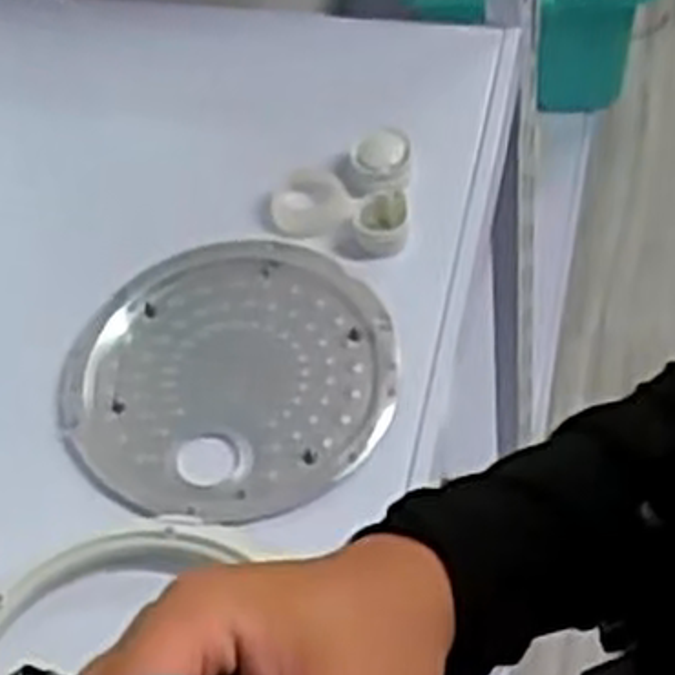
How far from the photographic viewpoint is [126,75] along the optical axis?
0.956 m

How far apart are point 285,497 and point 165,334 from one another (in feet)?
0.461

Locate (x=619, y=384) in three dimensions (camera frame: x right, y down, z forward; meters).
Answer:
(0.450, 0.075, 2.164)

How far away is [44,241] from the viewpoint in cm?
97.9

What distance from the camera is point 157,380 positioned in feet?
2.605

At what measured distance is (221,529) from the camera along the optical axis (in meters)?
0.714

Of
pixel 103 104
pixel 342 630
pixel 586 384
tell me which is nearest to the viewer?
pixel 342 630

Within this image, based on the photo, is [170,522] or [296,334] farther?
[296,334]

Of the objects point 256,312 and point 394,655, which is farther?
point 256,312

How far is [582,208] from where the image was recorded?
6.923ft

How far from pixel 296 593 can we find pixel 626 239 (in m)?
1.840

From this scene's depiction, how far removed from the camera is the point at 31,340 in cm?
100.6

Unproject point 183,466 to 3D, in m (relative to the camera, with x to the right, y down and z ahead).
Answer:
(-0.083, 0.070, 0.747)

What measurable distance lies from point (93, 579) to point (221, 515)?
0.073 m

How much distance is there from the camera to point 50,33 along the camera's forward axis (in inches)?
38.32

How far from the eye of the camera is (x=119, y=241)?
0.990m

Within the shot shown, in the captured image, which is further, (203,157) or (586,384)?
(586,384)

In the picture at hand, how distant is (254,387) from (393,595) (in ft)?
1.249

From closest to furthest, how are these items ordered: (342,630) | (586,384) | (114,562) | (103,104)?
(342,630) → (114,562) → (103,104) → (586,384)

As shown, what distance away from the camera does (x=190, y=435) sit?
0.762m

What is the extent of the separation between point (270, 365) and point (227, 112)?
0.791ft

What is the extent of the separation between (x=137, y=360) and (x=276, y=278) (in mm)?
95

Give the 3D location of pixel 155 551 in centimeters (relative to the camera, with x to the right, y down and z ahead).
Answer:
(-9.3, 11.0, 70.5)
